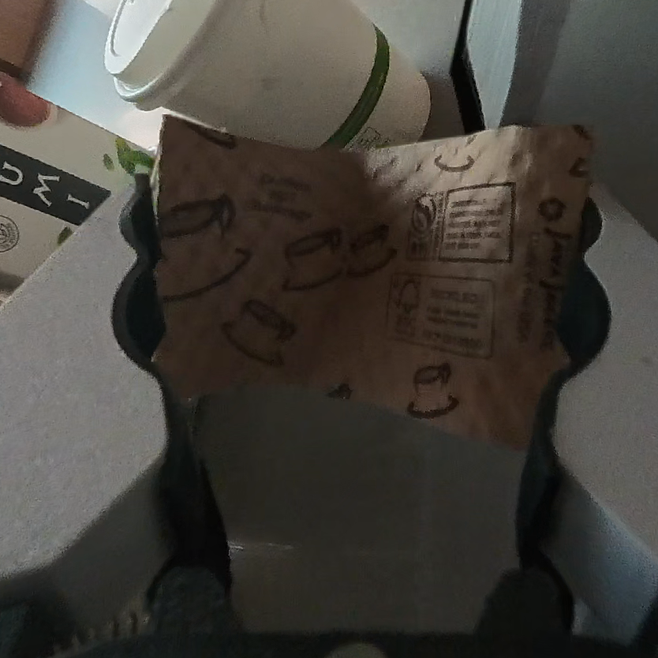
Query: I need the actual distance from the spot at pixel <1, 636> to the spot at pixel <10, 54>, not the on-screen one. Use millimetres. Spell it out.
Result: one thousand one hundred ninety-four millimetres
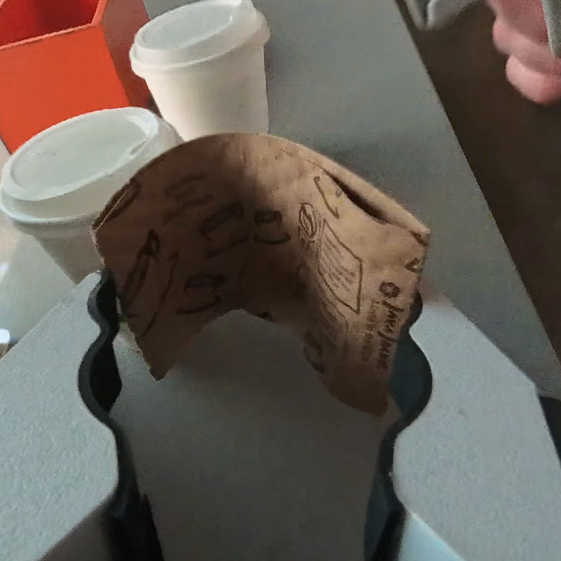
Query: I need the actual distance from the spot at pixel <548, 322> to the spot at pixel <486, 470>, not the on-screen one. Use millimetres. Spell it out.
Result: one thousand six hundred fifty-nine millimetres
